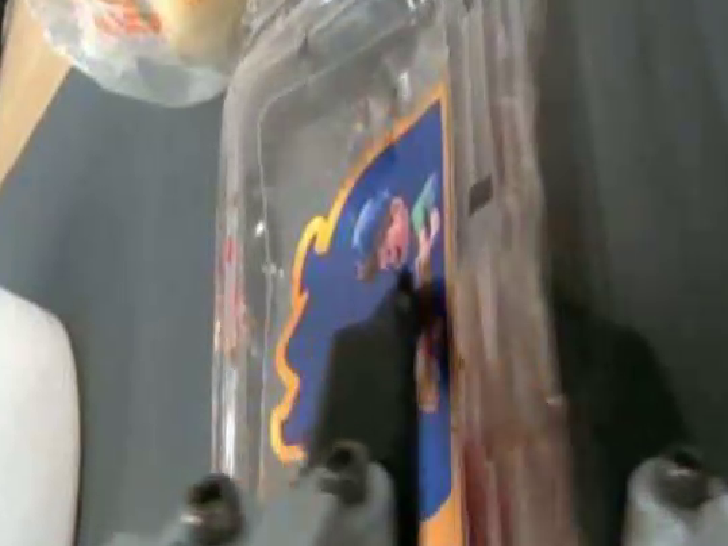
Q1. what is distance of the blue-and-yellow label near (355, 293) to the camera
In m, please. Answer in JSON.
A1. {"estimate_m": 0.160}

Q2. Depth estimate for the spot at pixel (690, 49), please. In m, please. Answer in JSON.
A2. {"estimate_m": 0.123}

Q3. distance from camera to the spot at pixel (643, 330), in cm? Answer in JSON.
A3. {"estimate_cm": 12.0}

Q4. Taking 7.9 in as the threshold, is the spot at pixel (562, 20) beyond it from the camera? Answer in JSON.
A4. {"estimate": false}

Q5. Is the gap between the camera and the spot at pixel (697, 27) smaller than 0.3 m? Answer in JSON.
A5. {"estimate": true}

